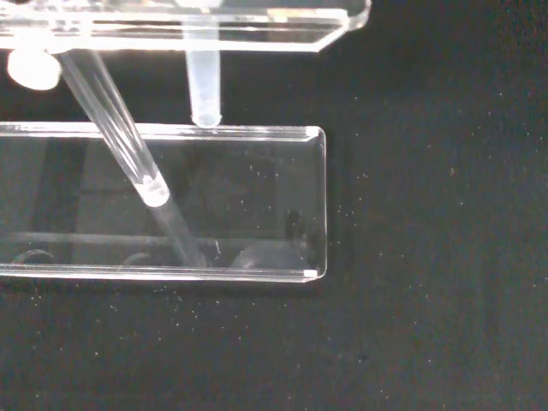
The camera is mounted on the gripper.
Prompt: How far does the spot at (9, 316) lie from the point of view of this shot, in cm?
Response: 28.5 centimeters

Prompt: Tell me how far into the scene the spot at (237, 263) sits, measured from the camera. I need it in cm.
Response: 29.2 centimeters

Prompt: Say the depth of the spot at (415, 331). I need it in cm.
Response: 27.7 centimeters

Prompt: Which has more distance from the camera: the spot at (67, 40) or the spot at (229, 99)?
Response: The spot at (229, 99)

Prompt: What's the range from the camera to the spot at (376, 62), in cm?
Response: 34.9 centimeters

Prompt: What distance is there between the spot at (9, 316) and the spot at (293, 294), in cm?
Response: 15.3 centimeters

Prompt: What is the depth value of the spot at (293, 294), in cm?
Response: 28.6 centimeters

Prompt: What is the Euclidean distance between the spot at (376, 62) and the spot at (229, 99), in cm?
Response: 10.1 centimeters

